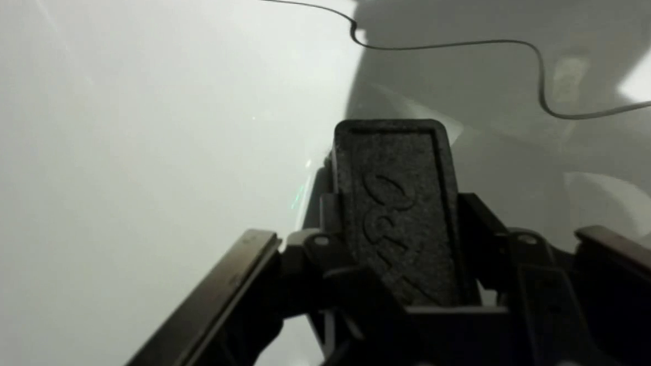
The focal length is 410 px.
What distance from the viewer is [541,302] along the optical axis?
9.0 cm

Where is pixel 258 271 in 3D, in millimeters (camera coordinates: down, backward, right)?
(23, -108, -18)

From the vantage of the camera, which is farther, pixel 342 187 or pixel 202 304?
pixel 342 187

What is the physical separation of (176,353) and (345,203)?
0.088 metres

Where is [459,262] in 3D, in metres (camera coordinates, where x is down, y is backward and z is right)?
(0.028, -0.139, 0.046)

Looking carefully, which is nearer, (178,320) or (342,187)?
(178,320)

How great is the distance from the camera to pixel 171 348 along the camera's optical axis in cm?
8.3

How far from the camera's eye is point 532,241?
0.123 meters

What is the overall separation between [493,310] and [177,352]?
0.071m

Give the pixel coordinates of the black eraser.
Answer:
(397, 199)

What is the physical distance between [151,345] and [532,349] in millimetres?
74

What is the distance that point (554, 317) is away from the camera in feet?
0.279

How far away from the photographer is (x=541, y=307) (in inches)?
3.49

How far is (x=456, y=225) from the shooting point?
14.6 cm

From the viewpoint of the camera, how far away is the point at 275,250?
0.118 meters

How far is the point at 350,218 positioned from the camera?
140 millimetres

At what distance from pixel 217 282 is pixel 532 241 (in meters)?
0.093
